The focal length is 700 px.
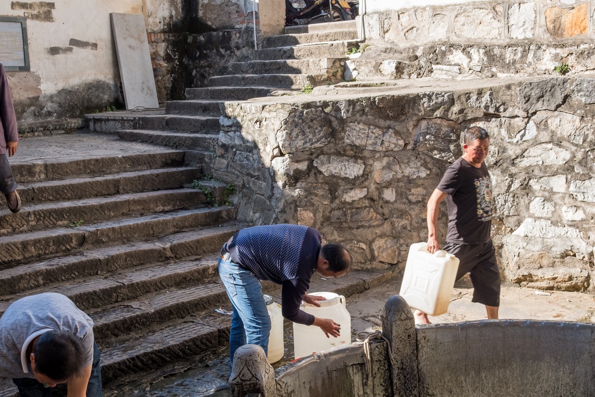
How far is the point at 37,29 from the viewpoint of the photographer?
32.2 feet

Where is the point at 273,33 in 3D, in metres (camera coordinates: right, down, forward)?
(-0.34, -2.41, 10.34)

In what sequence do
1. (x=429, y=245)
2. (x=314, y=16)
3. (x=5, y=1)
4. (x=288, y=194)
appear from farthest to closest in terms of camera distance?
(x=314, y=16) > (x=5, y=1) > (x=288, y=194) > (x=429, y=245)

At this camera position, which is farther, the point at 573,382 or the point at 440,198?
the point at 440,198

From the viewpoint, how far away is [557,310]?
5256 mm

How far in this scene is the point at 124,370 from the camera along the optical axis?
4536mm

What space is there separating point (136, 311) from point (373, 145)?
2.42 metres

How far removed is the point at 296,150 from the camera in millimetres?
5951

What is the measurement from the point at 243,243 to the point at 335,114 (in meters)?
2.48

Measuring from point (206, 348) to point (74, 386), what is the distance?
230cm

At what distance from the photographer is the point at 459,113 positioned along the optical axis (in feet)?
19.2

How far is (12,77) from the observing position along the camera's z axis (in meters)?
9.52

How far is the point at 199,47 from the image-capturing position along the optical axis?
11.2m

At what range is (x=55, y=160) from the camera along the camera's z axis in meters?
6.70

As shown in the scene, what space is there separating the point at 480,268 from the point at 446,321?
2.14ft

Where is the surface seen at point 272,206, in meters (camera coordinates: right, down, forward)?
(-0.22, 0.07, 6.18)

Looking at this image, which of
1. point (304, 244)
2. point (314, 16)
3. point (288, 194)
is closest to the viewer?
point (304, 244)

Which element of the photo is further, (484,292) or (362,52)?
(362,52)

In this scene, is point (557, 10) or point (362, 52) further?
point (362, 52)

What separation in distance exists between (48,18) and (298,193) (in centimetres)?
578

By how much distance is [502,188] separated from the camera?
582 centimetres

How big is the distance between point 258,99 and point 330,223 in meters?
1.51

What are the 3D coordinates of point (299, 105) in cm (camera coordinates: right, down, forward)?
(2, -79, 596)
